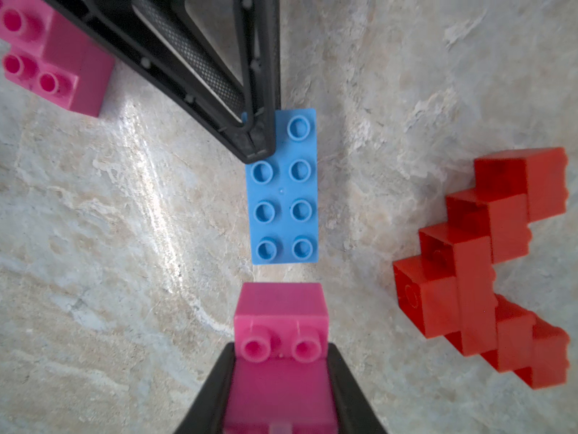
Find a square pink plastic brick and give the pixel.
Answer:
[281, 311]

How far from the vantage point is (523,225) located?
125 mm

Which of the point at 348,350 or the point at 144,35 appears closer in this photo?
the point at 144,35

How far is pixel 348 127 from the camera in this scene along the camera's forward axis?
0.466 feet

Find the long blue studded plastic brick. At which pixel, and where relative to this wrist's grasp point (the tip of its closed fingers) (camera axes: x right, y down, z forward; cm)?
[284, 188], offset (-0.2, -6.3, 1.2)

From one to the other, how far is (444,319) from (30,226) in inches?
9.68

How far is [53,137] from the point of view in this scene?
0.446ft

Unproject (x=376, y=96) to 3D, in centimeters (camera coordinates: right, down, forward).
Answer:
(5.0, -6.4, 13.9)

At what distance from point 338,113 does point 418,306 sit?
111 mm

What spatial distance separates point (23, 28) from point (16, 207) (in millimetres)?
101

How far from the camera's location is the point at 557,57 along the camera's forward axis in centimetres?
14.0

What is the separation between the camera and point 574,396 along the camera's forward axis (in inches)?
7.43

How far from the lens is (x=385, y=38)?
13.4cm

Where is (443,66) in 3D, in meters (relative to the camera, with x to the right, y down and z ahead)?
(0.087, -0.079, 0.138)

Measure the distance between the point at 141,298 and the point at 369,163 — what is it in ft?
0.540

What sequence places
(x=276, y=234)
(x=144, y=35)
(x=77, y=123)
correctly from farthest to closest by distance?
(x=77, y=123)
(x=276, y=234)
(x=144, y=35)

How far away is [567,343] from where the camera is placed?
14.1 centimetres

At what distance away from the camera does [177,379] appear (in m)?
0.170

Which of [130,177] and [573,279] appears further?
[573,279]
